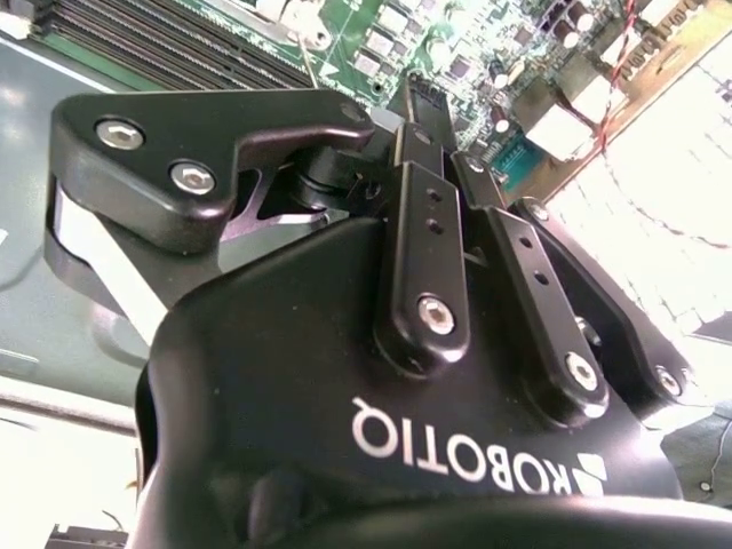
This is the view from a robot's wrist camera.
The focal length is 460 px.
Q: How far is it from point column 392, row 372 over to point column 468, row 259? (Unit: cm) Round it.
A: 4
Q: Tell me the distance between the camera and point column 711, row 55. (Unit: cm) Round it.
A: 16
Q: what depth is point column 416, row 88 at
(Unit: cm) Round it.
A: 14
